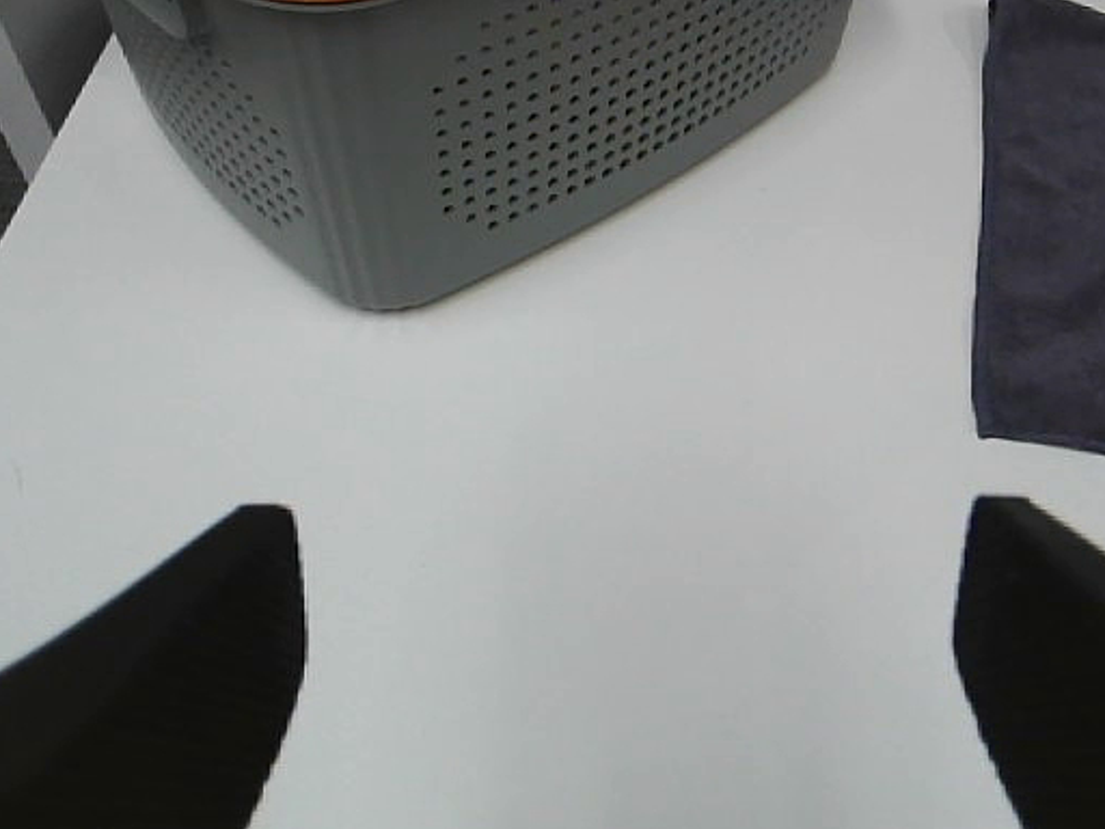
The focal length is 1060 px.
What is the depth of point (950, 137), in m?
0.57
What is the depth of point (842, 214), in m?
0.53
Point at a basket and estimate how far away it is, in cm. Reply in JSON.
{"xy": [419, 89], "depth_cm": 37.9}
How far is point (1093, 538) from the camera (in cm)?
41.4
